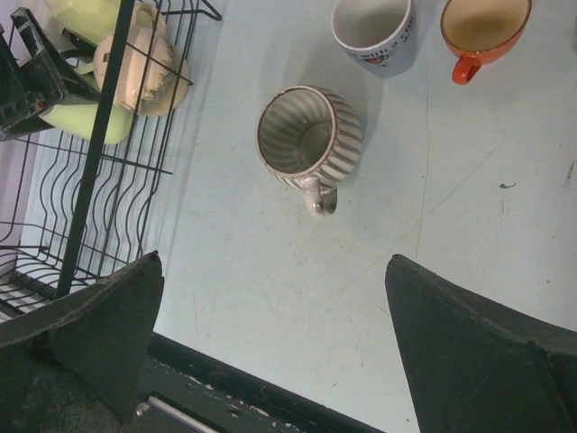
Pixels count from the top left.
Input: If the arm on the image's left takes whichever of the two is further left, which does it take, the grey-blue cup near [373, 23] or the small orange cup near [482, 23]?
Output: the grey-blue cup
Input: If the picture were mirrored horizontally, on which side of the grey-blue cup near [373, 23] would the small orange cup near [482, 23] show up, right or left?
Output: left
